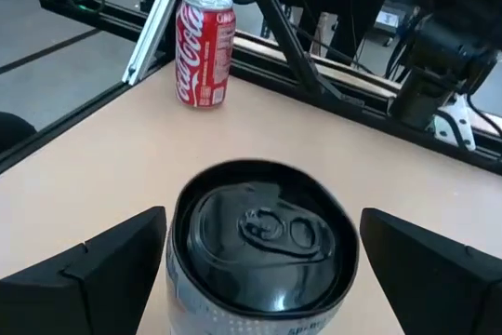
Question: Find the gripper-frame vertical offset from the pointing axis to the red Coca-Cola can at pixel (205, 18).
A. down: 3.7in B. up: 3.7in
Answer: B.

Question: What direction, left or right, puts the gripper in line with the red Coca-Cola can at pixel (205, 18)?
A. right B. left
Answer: B.

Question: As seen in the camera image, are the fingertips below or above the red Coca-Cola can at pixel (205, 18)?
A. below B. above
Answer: A.

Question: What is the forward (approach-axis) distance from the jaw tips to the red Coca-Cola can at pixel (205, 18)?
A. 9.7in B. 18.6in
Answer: A.

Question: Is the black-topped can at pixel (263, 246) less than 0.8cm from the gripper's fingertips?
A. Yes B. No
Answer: B.

